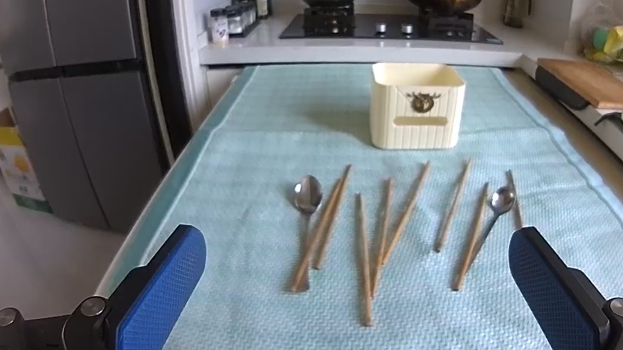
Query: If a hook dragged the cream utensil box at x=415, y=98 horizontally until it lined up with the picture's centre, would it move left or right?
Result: left
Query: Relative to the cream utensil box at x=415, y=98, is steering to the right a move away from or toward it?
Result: toward
